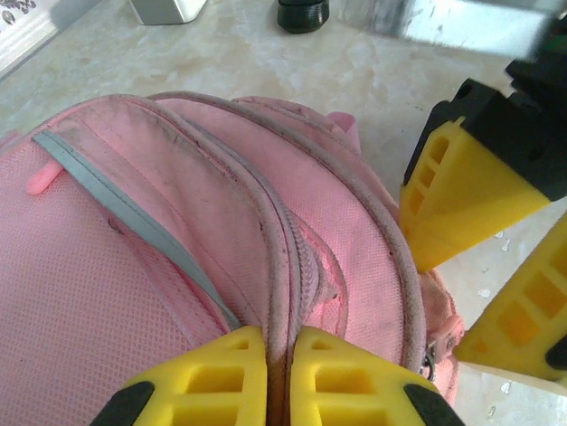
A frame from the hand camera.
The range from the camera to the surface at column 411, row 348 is 10.1 cm.
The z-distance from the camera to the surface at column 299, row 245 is 10.2 cm.
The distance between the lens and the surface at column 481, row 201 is 14.4 cm.
